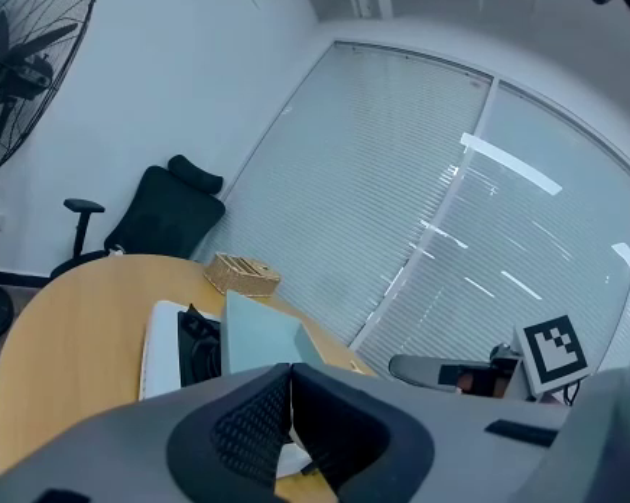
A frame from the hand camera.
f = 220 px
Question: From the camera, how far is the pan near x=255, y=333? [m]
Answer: 0.320 m

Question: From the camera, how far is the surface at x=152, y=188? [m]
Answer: 0.950 m

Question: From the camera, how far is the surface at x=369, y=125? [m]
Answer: 1.058 m

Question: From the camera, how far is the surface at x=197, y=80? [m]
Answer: 0.916 m

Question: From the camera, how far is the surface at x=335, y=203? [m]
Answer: 1.033 m

